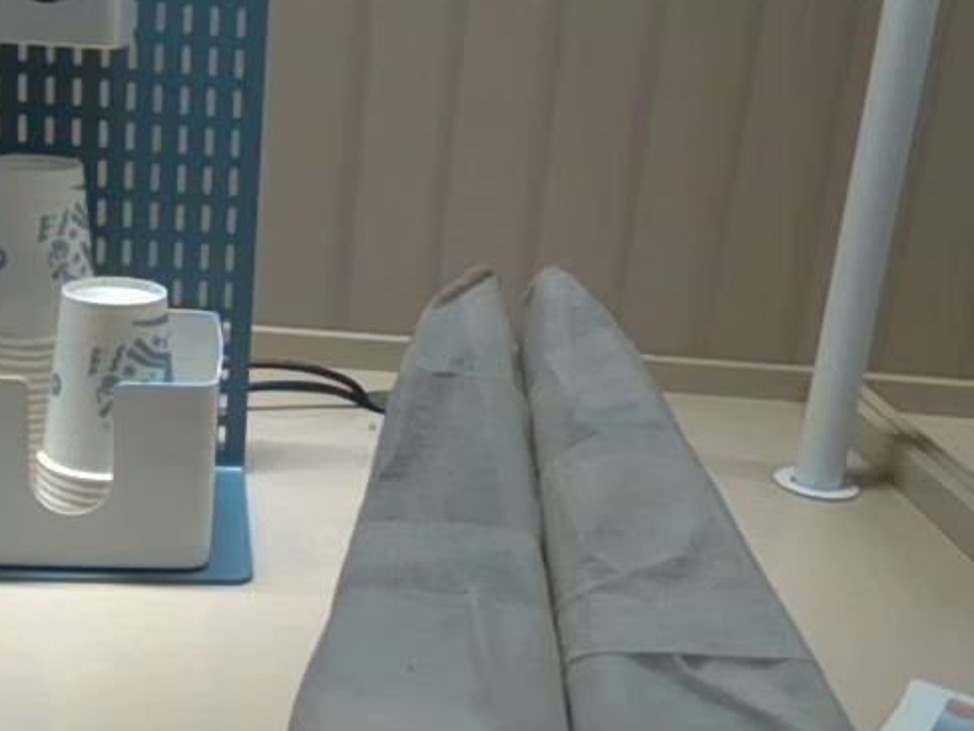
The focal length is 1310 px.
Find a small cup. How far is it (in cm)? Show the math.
Position in the image: (112, 327)
Endpoints: (95, 475), (125, 280)
Apparent size = sqrt((125 - 95)**2 + (475 - 280)**2) = 197 px
Actual size ~ 9.8 cm
Depth = focal length * actual size / apparent size = 1310 * 9.8 / 197 = 65.2 cm
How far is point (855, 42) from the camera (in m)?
0.994
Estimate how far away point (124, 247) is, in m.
0.743
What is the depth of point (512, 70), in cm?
99.0
